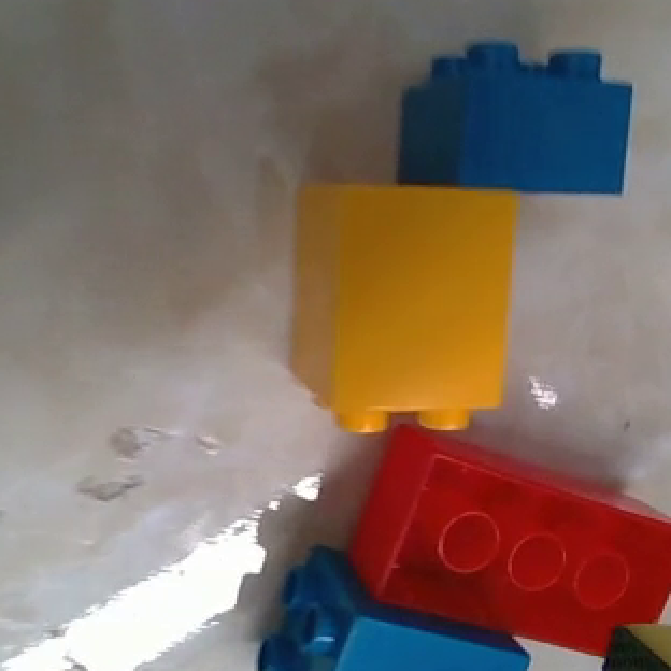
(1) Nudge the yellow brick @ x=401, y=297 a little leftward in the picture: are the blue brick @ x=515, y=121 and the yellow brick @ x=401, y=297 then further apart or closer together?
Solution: further apart
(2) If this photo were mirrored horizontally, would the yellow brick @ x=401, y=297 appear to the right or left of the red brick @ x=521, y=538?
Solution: right
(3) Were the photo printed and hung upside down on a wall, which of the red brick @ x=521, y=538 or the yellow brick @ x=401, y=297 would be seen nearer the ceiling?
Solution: the red brick
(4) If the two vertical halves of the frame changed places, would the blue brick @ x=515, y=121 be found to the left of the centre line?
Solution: yes
